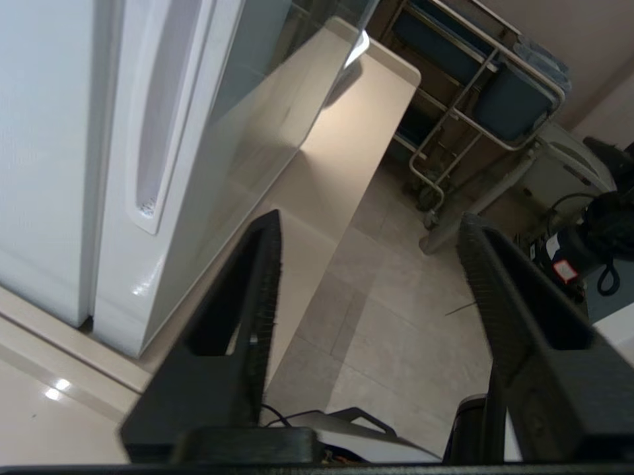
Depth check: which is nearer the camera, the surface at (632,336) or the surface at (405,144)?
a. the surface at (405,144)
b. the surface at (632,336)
b. the surface at (632,336)

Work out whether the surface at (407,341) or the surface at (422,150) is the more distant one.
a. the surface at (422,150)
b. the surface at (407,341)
a. the surface at (422,150)

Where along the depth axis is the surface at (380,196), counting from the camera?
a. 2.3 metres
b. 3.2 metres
a. 2.3 metres

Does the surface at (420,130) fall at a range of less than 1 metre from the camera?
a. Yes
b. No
b. No

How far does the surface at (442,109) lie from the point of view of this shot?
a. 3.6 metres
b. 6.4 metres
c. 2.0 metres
c. 2.0 metres

